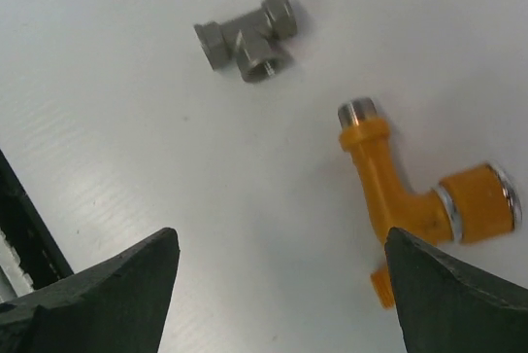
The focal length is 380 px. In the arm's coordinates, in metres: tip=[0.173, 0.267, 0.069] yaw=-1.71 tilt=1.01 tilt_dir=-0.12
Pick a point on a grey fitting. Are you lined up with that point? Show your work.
Grey fitting: at (246, 37)
Spot straight below the gripper: (286, 235)
Offset right in the image ≈ -0.021 m
Offset up in the image ≈ 0.106 m
Image right, in the arm's axes = (cos(yaw), sin(yaw)) = (cos(-1.71), sin(-1.71)) = (-0.139, -0.990)
Image up, in the arm's axes = (-sin(yaw), cos(yaw)) = (0.990, -0.139)
Move = offset right × image right + offset up × image up = -0.021 × (-0.139, -0.990) + 0.106 × (0.990, -0.139) = (0.108, 0.006) m
Target = tip + move = (0.173, 0.267) + (0.108, 0.006) = (0.281, 0.273) m
Length of the move = √(0.108² + 0.006²) = 0.108 m
Lined up (within 0.02 m)? 0.108 ≥ 0.02, so no
